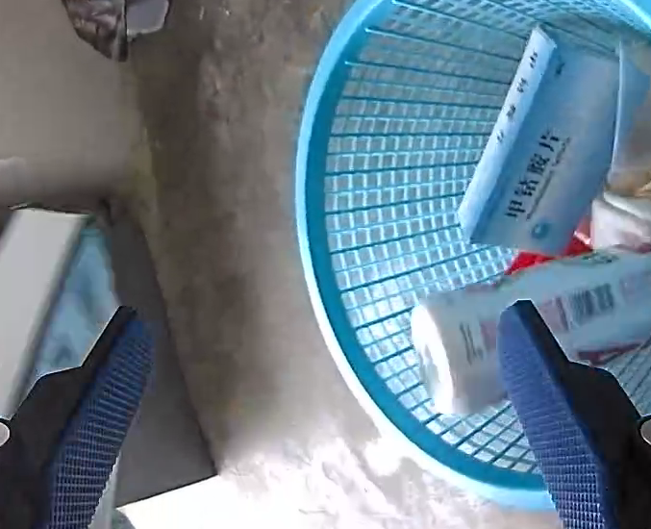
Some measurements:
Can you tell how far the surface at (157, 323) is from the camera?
about 1168 millimeters
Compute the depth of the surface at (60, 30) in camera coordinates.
about 1075 millimeters
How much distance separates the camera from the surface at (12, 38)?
about 1014 millimeters
